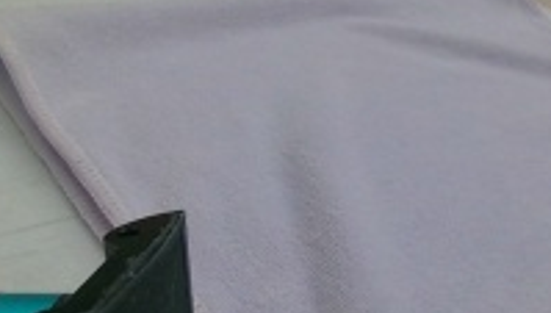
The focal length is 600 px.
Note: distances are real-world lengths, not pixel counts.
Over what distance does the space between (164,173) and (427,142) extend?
120 mm

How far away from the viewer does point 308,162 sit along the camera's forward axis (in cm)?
24.3

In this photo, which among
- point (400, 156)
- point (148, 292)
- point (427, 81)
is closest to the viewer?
point (148, 292)

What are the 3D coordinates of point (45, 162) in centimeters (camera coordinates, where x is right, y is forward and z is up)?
(-7.8, 21.7, -0.3)

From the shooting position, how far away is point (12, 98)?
0.239 metres

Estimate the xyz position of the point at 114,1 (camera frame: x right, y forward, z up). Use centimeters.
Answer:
(-8.3, 33.5, 8.0)

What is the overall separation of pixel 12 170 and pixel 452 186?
0.542 feet

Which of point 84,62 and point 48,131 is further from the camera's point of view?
point 84,62

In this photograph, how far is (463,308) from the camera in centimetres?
18.8

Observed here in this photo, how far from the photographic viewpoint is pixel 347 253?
7.96 inches

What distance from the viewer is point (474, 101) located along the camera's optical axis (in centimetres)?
31.7

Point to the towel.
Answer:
(416,167)

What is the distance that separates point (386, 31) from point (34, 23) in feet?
0.649

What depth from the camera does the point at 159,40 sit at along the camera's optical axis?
308 millimetres

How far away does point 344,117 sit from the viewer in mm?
277

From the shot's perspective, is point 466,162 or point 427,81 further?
point 427,81

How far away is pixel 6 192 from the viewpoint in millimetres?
200

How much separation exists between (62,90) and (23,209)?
0.069 m
